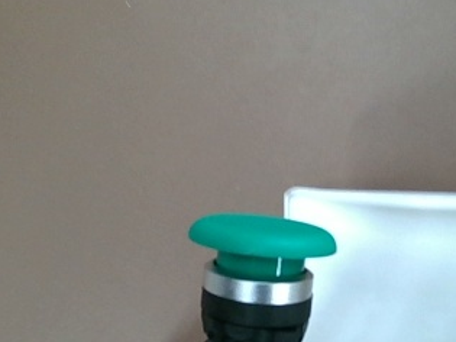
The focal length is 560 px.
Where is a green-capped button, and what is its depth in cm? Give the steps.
Pixel: (262, 248)
Endpoints: (213, 247), (335, 247)
Size in pixels = 335 − 213 = 122 px
True size ≈ 3.2 cm
Depth = focal length × true size / size in pixels = 560 × 3.2 / 122 = 14.7 cm
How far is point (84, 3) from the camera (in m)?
0.449
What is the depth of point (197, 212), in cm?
47.2
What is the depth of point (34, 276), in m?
0.510
